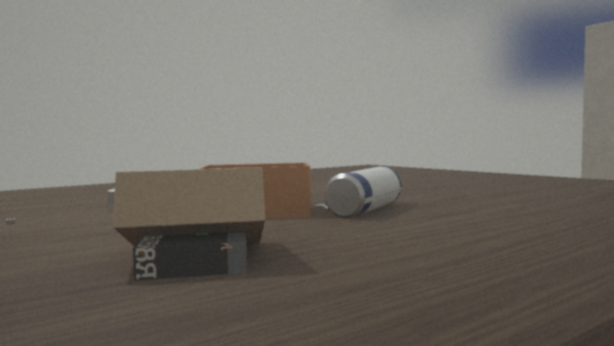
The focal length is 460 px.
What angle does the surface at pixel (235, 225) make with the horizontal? 26°
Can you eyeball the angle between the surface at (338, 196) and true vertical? 0°
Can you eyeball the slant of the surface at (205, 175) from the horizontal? 66°
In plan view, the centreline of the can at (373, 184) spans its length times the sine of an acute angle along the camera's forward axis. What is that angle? 59°
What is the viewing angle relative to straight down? 85°
